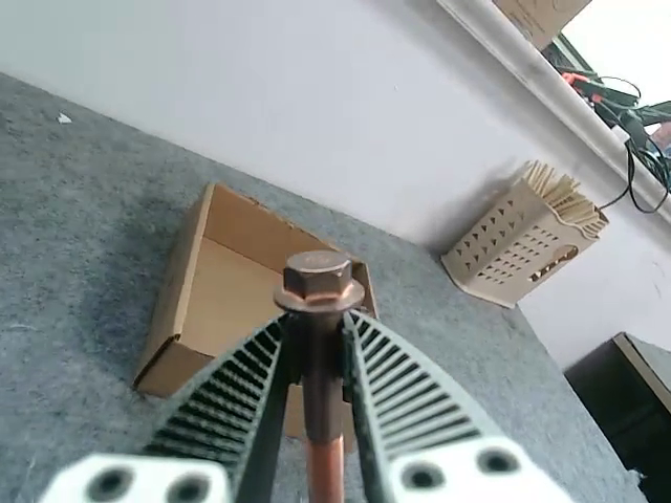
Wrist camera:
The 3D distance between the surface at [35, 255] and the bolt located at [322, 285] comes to nine inches.
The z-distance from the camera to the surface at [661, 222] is thirty-one inches.
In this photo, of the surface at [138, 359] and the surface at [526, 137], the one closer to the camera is the surface at [138, 359].
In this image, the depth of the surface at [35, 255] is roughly eleven inches.
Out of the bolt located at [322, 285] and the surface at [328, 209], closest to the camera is the bolt located at [322, 285].
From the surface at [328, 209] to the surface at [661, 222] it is twenty-four inches.
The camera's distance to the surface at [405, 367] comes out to four inches.
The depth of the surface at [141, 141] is seventeen inches.
